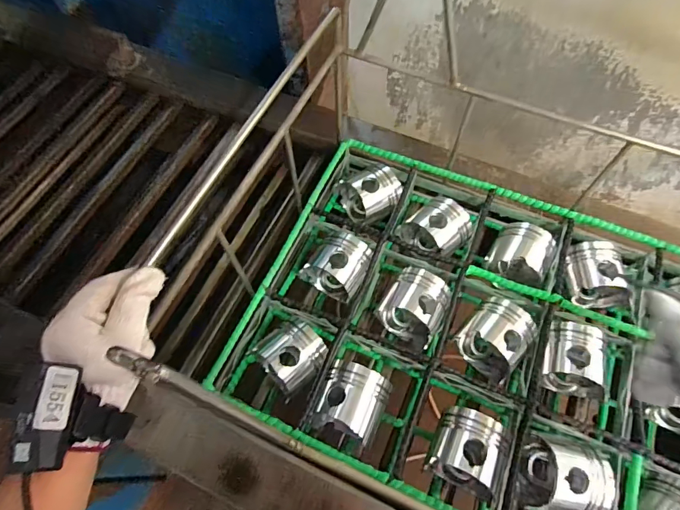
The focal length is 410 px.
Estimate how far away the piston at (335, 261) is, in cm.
67.3
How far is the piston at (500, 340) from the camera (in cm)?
59.9
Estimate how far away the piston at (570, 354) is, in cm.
59.2
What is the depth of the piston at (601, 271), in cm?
63.7
